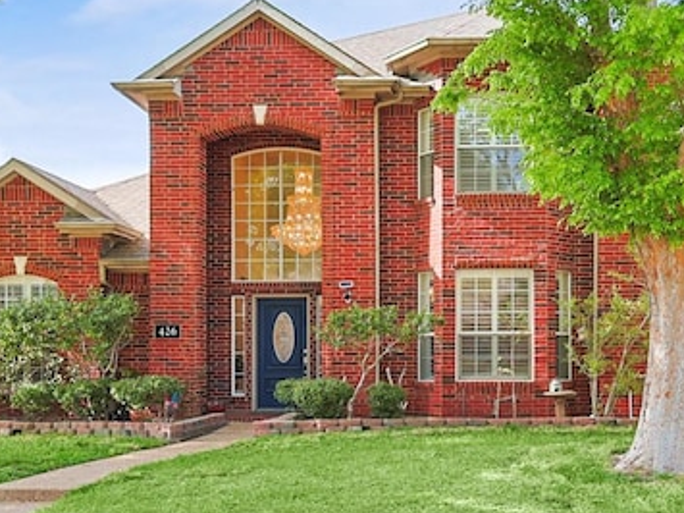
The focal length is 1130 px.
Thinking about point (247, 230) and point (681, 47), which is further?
point (247, 230)

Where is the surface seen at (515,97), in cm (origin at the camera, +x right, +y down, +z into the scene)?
(184, -169, 1184)

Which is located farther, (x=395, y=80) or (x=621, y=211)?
(x=395, y=80)

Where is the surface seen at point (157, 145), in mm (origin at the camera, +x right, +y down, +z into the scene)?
(-3177, -1909, 19464)

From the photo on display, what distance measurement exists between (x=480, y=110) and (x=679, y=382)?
12.3 feet

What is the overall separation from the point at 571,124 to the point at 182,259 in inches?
376

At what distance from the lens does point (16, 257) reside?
20215 millimetres

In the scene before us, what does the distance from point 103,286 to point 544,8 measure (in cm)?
1113

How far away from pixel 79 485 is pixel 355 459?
3.13 metres

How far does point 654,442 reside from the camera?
11.6m

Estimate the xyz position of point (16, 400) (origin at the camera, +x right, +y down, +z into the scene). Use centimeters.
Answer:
(-523, 230, 1843)

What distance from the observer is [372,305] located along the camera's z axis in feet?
61.8

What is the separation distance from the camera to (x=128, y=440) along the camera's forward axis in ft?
53.7

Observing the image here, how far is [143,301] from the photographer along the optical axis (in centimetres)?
2032

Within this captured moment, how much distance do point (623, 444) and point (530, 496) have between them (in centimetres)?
335

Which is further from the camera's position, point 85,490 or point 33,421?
point 33,421

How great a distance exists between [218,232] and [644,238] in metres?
10.3

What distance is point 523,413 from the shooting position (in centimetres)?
1798

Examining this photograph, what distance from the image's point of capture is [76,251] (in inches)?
789

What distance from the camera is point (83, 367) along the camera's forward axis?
747 inches

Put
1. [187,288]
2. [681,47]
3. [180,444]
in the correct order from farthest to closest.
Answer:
[187,288] → [180,444] → [681,47]

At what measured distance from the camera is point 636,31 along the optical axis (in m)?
10.2

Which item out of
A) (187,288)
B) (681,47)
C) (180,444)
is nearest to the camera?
(681,47)
